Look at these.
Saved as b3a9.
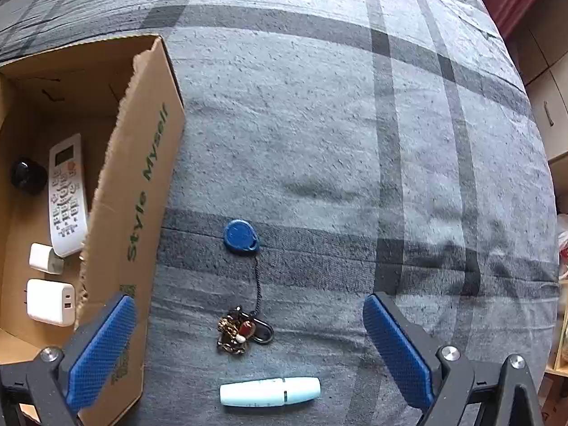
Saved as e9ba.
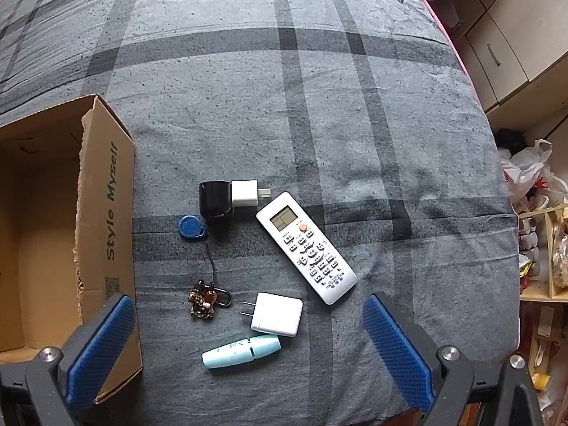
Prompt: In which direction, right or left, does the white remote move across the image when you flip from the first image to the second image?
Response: Right.

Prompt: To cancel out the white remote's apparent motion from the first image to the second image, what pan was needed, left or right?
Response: Right.

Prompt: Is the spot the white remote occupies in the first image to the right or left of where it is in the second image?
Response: Left.

